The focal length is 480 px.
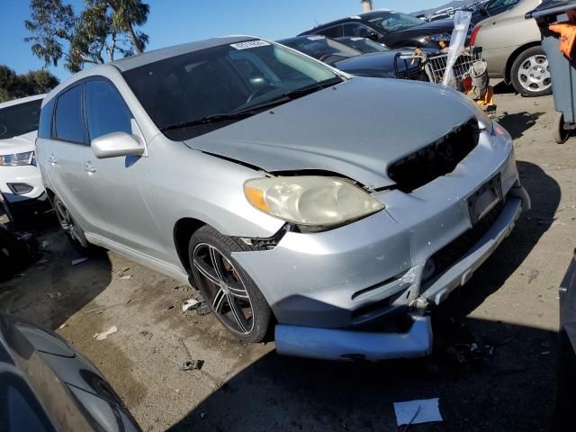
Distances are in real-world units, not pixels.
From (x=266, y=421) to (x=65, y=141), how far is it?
10.1 ft

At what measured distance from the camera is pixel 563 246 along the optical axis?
305cm

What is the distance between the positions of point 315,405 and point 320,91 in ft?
6.76

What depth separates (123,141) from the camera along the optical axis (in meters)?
2.84

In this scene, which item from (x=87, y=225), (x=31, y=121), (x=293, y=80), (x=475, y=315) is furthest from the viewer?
(x=31, y=121)

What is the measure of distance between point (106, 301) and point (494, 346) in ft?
10.2

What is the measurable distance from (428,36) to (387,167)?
25.1ft

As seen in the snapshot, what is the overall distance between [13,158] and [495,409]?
22.9 ft

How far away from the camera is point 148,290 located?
4043 millimetres

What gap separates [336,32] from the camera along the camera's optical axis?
11.5m

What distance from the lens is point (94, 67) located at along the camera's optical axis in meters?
3.74

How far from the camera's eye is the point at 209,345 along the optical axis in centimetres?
297

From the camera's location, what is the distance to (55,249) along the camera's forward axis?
595 cm

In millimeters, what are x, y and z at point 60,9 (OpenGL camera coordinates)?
(-12590, 11443, -26328)

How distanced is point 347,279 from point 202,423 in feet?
3.49

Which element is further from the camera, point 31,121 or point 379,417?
point 31,121

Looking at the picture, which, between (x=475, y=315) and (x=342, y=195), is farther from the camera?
(x=475, y=315)

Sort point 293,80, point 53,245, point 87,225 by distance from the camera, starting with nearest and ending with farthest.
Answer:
1. point 293,80
2. point 87,225
3. point 53,245

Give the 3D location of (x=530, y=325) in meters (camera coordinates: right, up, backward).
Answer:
(1.24, -0.56, -2.43)

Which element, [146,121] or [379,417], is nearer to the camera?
[379,417]

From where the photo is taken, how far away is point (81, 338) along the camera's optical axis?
3.55 metres

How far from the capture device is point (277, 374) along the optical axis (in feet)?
8.38

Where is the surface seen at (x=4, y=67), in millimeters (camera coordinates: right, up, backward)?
(-24181, 12608, -40469)
